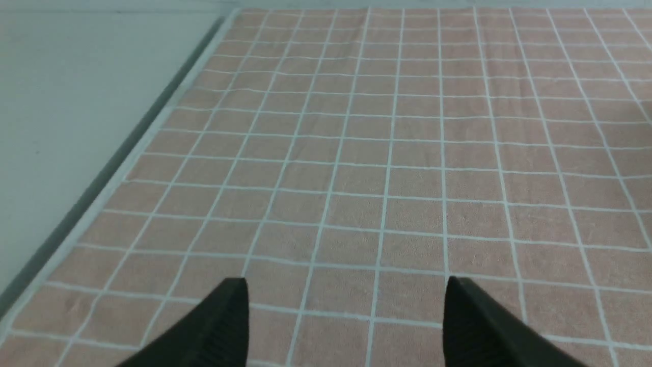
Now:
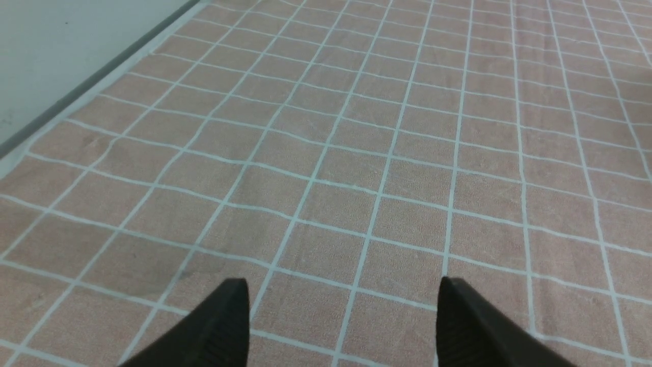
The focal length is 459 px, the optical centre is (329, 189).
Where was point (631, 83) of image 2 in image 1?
[615, 122]
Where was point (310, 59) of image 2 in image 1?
[283, 153]
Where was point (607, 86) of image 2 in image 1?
[591, 131]
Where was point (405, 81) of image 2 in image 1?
[383, 163]
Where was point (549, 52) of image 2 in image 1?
[525, 98]
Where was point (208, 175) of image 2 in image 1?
hidden
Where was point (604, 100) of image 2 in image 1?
[590, 150]
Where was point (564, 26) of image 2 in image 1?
[537, 63]
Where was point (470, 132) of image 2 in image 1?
[456, 216]
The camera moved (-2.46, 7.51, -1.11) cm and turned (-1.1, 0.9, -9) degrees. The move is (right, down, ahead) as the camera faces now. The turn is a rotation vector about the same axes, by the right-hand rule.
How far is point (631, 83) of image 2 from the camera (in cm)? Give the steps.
Match in image 1: (615, 122)
Lens distortion: small
Without the rotation = (615, 122) rotated by (1.1, -0.9, 9) degrees = (613, 158)
Disparity in y = 158 - 83 = 75 px
Pixels from centre = 158 - 189 = -31 px
Depth = (focal length * move down - pixels from centre * move ahead) / disparity = (459 * 7.51 - (-31) * (-1.11)) / 75 = (3447.09 - 34.41) / 75 = 3412.68 / 75 = 45.5 cm
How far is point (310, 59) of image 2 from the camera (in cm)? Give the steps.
Match in image 1: (283, 153)
Lens distortion: small
Without the rotation = (283, 153) rotated by (1.1, -0.9, 9) degrees = (283, 137)
Disparity in y = 137 - 59 = 78 px
Pixels from centre = 137 - 189 = -52 px
Depth = (focal length * move down - pixels from centre * move ahead) / disparity = (459 * 7.51 - (-52) * (-1.11)) / 78 = (3447.09 - 57.72) / 78 = 3389.37 / 78 = 43.5 cm
